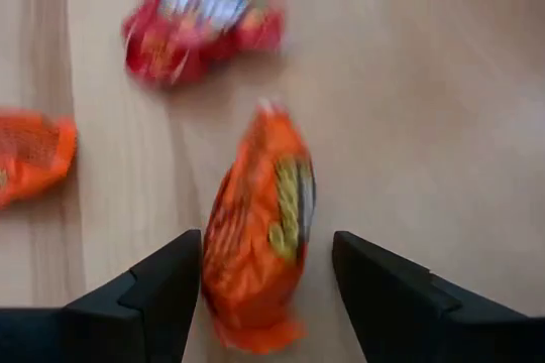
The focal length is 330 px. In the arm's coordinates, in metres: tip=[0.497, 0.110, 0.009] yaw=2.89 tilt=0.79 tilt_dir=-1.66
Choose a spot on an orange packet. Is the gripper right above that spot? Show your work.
Orange packet: at (257, 227)
Where the gripper would land: (269, 239)
Gap right in the picture ≈ -0.002 m
Gap up in the picture ≈ -0.001 m
Picture right, in the arm's axes = (cos(yaw), sin(yaw)) = (cos(2.89), sin(2.89)) = (-0.969, 0.249)
Picture up, in the arm's axes = (-sin(yaw), cos(yaw)) = (-0.249, -0.969)
Move = gap right · picture right + gap up · picture up = -0.002 · (-0.969, 0.249) + (-0.001) · (-0.249, -0.969) = (0.002, 0.000) m
Goal = tip + move = (0.497, 0.110) + (0.002, 0.000) = (0.499, 0.110) m
Distance to move = √(0.002² + 0.000²) = 0.002 m
Lined up (within 0.02 m)? 0.002 < 0.02, so yes
